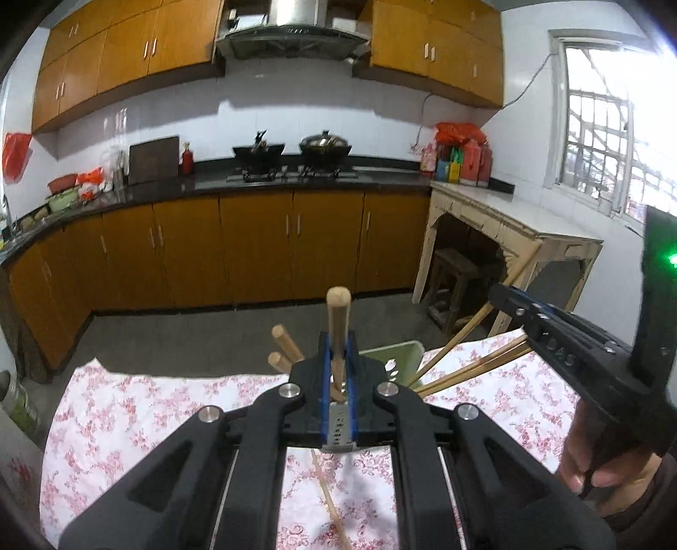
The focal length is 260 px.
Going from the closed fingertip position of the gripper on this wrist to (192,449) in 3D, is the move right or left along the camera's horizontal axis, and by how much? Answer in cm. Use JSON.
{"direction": "left", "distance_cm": 3.8}

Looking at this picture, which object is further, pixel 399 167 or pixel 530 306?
pixel 399 167

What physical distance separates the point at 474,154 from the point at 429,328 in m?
1.281

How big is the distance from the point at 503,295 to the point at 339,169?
4.976 ft

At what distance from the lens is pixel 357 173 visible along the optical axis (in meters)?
1.564

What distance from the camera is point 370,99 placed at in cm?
157.1

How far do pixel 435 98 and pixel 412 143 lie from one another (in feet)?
1.520

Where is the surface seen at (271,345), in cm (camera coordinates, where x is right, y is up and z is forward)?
(-35.0, -36.5, 130.1)

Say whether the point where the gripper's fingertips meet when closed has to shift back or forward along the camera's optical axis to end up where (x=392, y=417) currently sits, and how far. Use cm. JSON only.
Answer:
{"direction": "back", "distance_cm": 6.1}

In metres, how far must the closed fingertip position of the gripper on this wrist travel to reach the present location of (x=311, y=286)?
1.452

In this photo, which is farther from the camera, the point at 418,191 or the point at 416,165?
the point at 416,165

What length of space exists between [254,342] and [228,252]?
509 mm

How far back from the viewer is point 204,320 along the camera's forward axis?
1.407 metres

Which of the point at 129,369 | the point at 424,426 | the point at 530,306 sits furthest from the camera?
the point at 129,369

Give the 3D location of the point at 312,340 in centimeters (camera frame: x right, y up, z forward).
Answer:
(-13.5, -34.5, 136.2)

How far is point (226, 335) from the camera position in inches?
52.32

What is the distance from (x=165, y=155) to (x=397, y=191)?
1.573m

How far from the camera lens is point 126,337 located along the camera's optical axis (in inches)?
45.64

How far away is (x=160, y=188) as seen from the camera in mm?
1177

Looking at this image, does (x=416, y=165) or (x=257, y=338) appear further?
(x=416, y=165)

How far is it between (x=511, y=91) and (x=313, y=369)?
90.51 inches

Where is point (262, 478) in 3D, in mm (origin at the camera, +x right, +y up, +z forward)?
(-17, -46, 44)

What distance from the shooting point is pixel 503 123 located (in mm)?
1472

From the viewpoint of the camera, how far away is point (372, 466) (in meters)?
0.282

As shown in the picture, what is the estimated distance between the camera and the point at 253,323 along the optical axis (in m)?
1.432

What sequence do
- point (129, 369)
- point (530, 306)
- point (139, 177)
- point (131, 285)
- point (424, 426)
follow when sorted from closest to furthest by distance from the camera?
point (424, 426) < point (530, 306) < point (129, 369) < point (131, 285) < point (139, 177)

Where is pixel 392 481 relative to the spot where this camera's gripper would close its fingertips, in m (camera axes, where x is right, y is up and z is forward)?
(0.073, -0.237, 0.129)
